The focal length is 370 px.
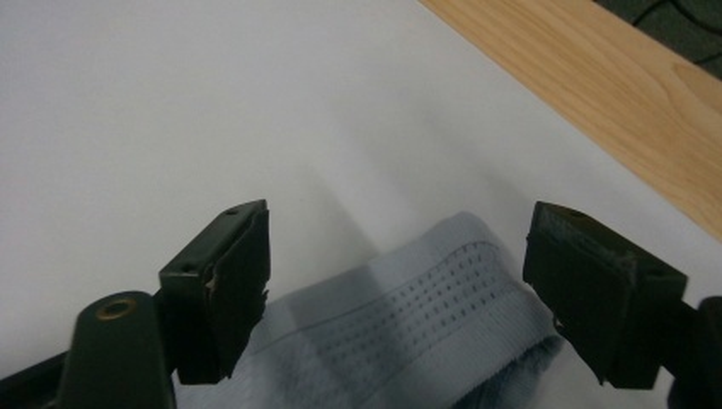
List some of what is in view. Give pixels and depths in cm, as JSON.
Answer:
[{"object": "strip", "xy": [612, 94], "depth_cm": 19.5}]

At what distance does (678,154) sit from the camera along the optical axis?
17.8 centimetres

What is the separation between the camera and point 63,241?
0.512ft

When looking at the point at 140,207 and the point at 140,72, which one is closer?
the point at 140,207

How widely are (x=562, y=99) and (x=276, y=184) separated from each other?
15.5cm

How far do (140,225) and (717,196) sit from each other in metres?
0.258

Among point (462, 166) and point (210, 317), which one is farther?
point (462, 166)

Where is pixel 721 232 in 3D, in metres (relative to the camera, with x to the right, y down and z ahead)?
(0.158, 0.013, 0.161)

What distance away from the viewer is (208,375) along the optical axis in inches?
2.68

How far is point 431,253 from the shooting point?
0.100 metres

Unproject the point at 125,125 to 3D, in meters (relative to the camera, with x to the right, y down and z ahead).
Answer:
(-0.115, -0.039, 0.181)

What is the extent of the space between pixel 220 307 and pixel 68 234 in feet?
0.435

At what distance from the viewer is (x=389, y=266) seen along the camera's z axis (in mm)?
101

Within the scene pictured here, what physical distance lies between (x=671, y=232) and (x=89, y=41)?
29.9cm

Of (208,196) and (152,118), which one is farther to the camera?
(152,118)

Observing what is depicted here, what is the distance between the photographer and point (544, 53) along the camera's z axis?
0.209m

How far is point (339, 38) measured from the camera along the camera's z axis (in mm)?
196

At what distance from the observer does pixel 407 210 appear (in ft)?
0.501
